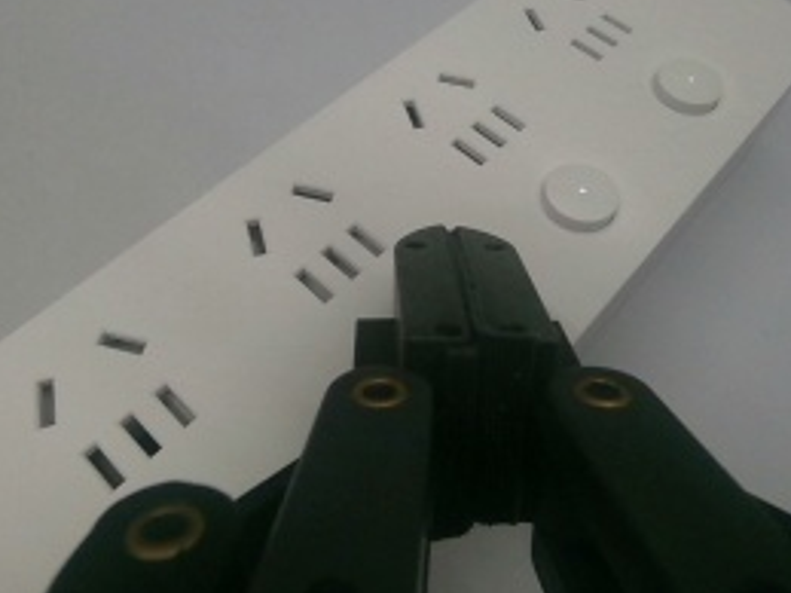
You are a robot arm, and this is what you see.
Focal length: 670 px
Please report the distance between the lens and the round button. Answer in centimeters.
12.6

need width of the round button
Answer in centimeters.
1.4

